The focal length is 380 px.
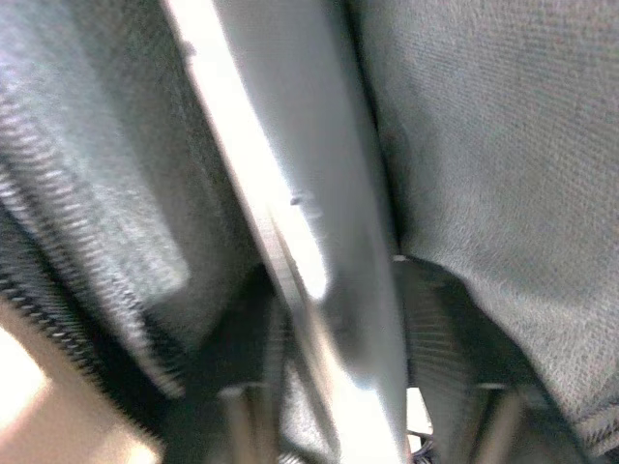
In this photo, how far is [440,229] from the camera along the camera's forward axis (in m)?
0.114

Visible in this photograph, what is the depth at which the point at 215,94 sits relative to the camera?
0.201ft

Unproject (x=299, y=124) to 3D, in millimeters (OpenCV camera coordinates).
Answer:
(-2, -21, 74)

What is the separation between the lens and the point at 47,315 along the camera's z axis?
0.067 metres

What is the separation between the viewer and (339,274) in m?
0.078

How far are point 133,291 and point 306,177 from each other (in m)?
0.039

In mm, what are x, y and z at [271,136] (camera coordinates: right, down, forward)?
(-7, -16, 66)

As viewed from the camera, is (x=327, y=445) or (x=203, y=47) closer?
(x=203, y=47)

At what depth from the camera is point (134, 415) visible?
0.075 metres

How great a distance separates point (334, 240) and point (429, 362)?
1.16 inches

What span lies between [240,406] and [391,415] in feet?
0.161

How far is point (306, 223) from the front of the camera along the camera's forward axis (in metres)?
0.070

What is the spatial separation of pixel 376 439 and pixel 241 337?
50mm

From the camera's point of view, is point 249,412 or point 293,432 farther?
point 293,432

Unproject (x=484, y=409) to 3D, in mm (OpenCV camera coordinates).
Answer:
(28, 29, 61)

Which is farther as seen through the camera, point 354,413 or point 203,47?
point 354,413

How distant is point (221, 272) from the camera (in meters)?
0.082

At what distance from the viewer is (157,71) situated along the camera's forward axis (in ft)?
0.209

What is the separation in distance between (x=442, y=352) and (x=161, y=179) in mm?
60

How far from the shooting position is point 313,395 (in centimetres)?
8.7
